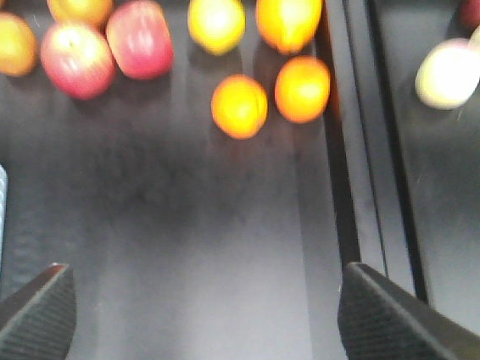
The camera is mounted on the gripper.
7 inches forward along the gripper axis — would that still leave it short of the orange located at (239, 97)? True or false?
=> true
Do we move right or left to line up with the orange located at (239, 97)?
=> right
